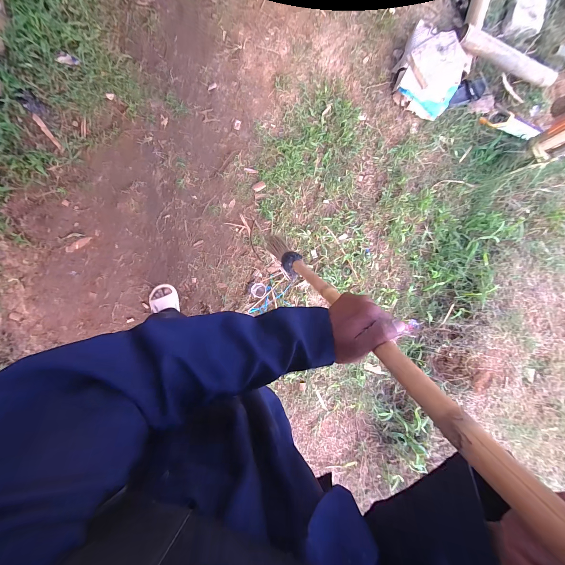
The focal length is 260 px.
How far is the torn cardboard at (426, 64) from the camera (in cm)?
134.1
